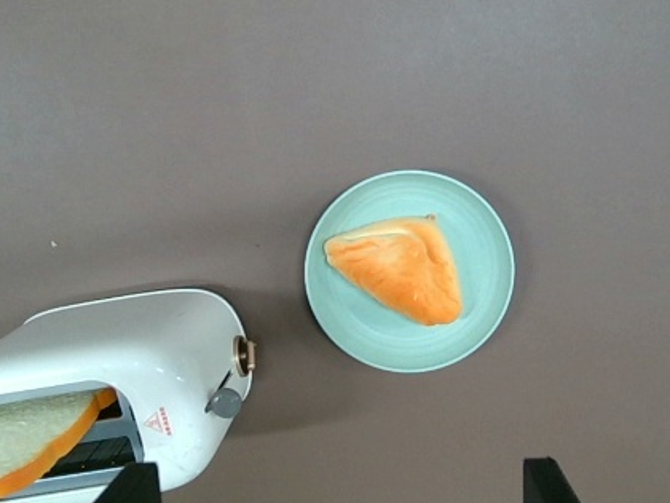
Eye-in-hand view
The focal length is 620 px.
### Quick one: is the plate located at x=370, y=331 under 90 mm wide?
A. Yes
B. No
B

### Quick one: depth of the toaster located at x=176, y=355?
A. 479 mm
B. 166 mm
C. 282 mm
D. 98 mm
A

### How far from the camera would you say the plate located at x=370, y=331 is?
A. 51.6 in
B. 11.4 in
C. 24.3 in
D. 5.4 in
C

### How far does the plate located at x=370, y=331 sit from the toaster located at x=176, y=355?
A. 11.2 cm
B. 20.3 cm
B

